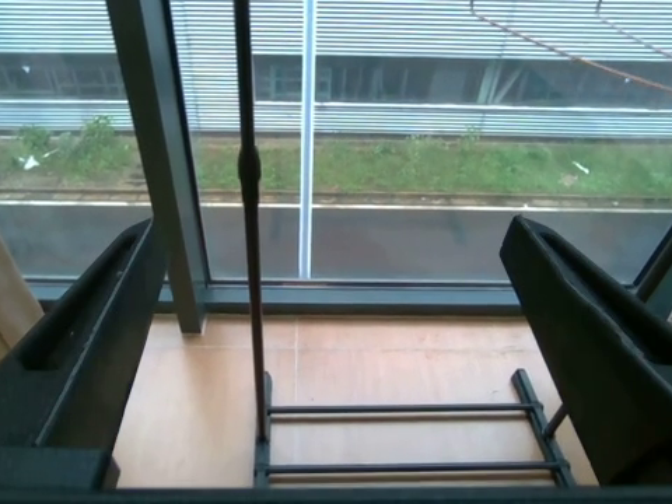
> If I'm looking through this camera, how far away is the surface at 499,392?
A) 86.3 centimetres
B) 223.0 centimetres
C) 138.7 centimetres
C
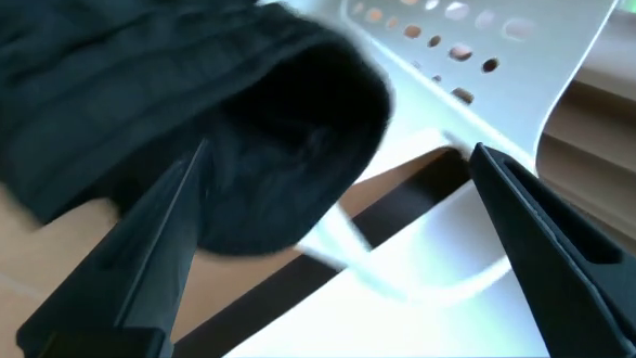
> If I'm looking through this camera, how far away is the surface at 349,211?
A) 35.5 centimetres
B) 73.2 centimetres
B
